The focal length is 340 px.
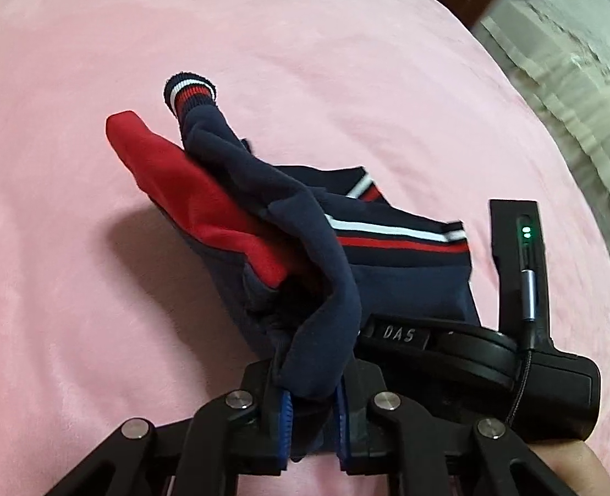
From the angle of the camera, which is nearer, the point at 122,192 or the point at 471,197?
the point at 122,192

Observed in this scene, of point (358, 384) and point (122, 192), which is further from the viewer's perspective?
point (122, 192)

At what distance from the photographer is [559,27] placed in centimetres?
105.6

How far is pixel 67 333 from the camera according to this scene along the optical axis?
0.195 metres

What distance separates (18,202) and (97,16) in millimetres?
372

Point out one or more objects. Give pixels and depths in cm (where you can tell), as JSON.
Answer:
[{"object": "navy sweater", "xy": [286, 229]}, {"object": "pink bed", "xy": [33, 234], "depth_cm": 21.5}]

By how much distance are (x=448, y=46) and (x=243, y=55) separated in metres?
0.714

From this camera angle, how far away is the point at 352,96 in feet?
1.513

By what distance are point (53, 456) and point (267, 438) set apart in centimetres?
20.3

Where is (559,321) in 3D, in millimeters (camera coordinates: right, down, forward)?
(373, 106, 392)

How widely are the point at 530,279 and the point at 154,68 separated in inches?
17.26

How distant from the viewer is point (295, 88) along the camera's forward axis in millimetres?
419

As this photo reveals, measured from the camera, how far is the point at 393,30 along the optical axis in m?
0.726

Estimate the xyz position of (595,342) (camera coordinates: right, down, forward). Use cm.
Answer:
(49.3, 15.8, 40.7)

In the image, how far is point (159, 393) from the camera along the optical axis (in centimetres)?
20.1

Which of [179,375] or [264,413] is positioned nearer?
[264,413]

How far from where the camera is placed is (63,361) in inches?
7.28

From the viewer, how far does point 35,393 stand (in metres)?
0.165
